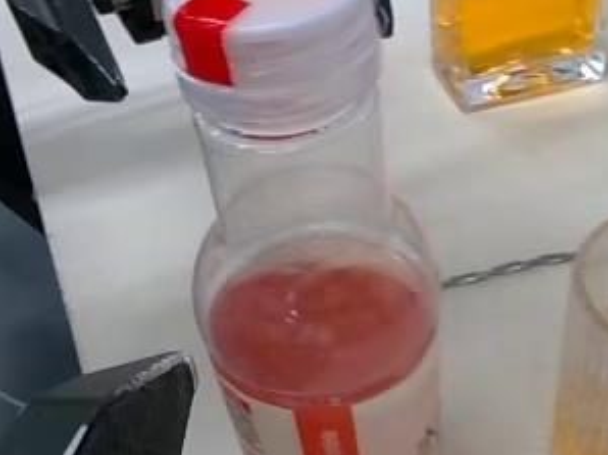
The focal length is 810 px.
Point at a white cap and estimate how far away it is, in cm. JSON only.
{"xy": [270, 19], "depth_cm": 13.1}
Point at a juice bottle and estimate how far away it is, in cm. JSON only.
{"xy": [315, 272], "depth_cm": 17.7}
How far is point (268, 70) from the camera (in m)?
0.135
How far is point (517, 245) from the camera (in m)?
0.377
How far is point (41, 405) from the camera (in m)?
0.078
